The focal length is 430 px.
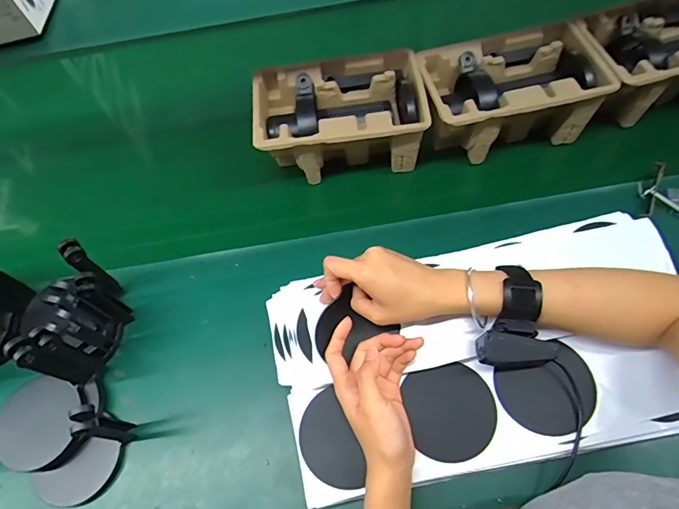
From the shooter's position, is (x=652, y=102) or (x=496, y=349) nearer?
(x=496, y=349)

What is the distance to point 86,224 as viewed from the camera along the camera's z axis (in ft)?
4.49

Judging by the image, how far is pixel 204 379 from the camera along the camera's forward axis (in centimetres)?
51.6

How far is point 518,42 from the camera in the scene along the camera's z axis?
57.7cm

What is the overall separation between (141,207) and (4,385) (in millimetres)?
894

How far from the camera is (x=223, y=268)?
0.58 metres

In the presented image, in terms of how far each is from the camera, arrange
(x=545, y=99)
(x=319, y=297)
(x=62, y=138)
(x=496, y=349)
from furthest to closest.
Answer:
(x=62, y=138), (x=545, y=99), (x=319, y=297), (x=496, y=349)

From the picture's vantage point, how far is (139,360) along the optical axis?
53.4 centimetres

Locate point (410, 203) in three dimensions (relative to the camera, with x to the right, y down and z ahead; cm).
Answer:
(10.8, -7.7, 66.1)

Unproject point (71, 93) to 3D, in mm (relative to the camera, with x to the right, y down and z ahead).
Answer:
(-591, -355, 951)

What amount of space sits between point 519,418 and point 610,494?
5.60 inches

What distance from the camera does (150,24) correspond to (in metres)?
1.64

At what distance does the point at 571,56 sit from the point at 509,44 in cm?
7.9

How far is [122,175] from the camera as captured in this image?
50.58 inches

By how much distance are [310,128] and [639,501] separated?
0.48 m

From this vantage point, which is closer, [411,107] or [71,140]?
[411,107]

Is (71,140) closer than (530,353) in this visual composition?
No

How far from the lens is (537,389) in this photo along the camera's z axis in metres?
0.43

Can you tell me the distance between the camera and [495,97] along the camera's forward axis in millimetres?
557

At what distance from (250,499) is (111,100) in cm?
99.0

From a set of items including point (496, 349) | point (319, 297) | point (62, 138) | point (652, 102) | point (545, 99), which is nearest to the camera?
point (496, 349)

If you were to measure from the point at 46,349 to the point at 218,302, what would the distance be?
7.46 inches

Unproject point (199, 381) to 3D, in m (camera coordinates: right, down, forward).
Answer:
(-0.166, 0.151, 0.515)
